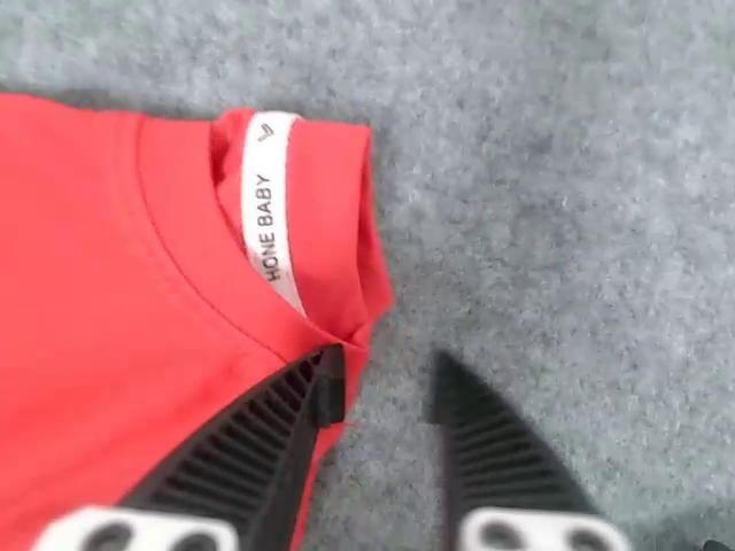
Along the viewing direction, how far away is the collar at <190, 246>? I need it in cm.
Approximately 13.1 centimetres.
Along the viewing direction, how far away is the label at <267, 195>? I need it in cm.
Approximately 13.4 centimetres.
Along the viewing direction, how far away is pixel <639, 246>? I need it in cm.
Approximately 17.8 centimetres.
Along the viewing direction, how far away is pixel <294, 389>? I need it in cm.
Approximately 11.5 centimetres.
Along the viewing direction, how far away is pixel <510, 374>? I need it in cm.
Approximately 17.0 centimetres.
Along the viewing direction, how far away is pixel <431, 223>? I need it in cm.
Approximately 16.2 centimetres.
